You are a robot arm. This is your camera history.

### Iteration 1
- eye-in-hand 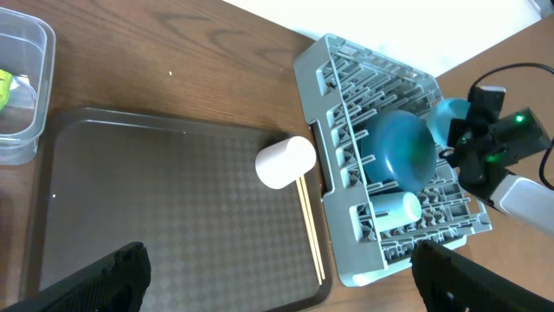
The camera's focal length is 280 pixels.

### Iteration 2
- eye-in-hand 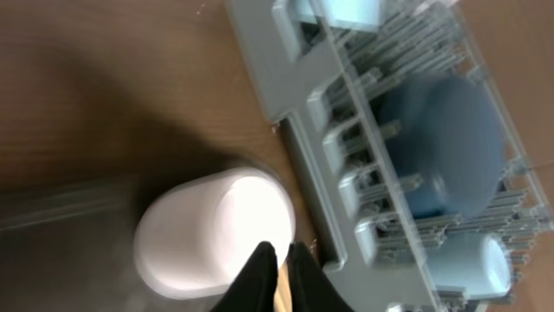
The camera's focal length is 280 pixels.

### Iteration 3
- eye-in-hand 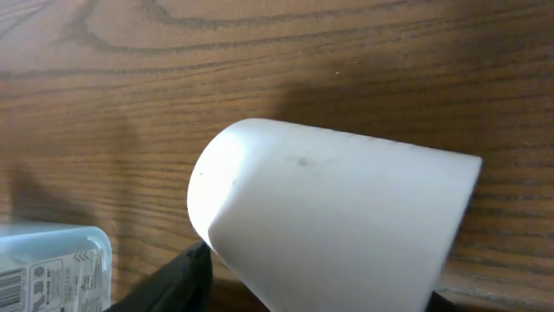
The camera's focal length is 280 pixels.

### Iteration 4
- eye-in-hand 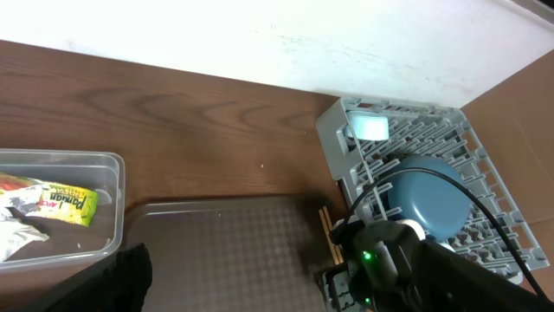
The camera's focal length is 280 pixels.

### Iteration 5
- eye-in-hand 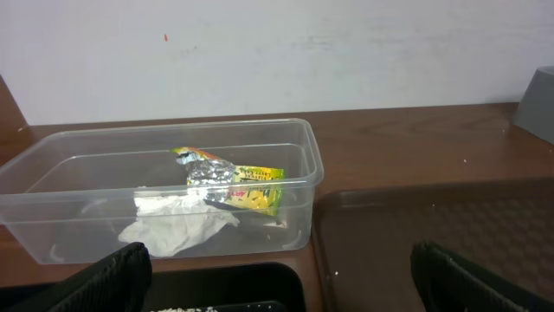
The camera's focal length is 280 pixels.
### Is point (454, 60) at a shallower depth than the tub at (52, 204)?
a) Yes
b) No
b

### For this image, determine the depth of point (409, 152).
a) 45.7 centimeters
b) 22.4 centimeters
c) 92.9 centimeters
a

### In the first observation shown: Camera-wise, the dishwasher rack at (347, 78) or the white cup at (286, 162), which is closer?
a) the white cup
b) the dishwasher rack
a

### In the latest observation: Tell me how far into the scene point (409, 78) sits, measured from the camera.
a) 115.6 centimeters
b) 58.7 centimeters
b

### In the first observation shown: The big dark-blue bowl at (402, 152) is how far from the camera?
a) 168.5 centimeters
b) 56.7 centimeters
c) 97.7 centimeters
b

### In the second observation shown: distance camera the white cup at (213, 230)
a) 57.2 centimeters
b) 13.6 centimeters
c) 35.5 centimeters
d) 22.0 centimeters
b

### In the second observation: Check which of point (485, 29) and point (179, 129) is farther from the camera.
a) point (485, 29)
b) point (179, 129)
a

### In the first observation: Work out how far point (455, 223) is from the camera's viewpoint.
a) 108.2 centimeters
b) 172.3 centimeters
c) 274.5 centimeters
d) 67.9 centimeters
d

